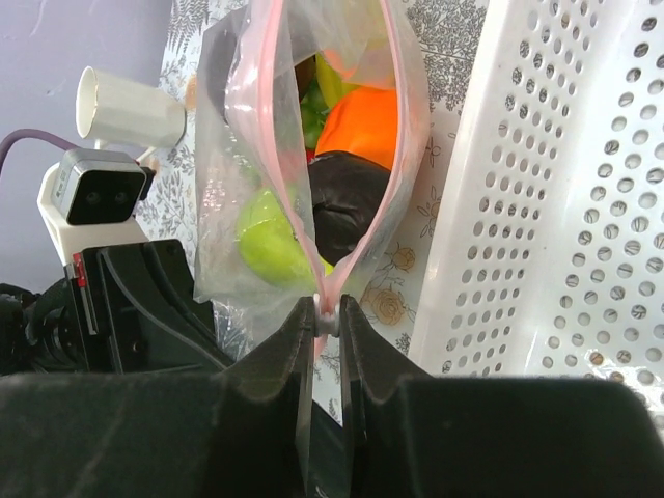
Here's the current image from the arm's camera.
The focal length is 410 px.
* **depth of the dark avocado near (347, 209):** 195 mm
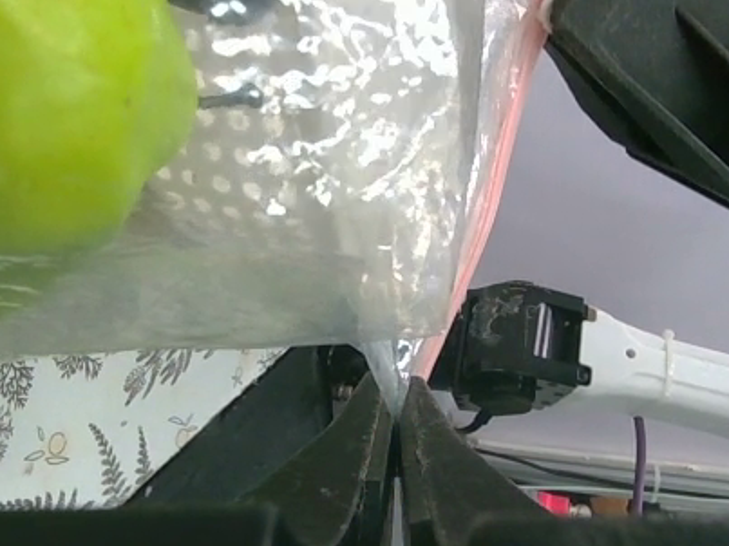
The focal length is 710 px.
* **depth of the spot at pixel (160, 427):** 279 mm
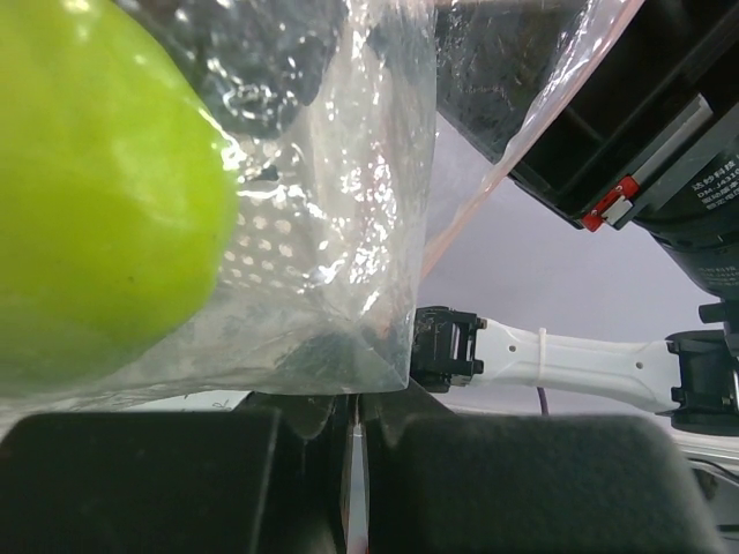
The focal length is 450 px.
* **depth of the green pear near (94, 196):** 62 mm
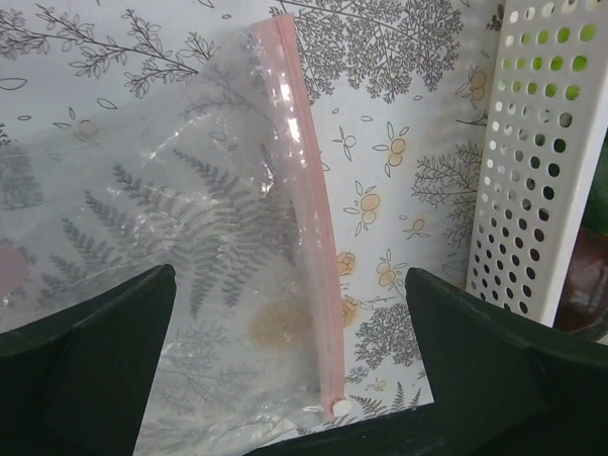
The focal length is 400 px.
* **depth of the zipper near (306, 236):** 237 mm
